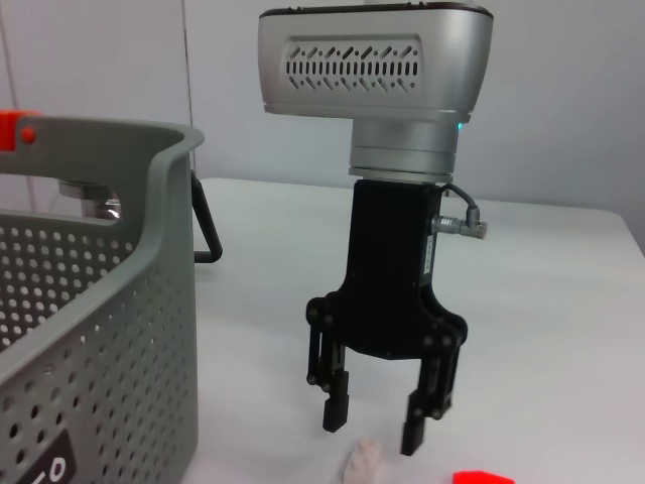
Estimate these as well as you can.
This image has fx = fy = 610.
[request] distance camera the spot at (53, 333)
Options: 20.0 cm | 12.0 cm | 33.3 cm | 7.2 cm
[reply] 20.0 cm
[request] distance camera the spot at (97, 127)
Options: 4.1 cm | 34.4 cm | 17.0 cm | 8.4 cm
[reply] 34.4 cm
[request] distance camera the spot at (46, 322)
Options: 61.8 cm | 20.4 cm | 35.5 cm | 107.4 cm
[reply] 20.4 cm
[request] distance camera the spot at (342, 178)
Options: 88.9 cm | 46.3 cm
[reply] 88.9 cm
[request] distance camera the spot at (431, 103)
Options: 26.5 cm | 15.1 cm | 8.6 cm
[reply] 26.5 cm
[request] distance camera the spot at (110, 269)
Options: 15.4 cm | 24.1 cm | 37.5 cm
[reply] 37.5 cm
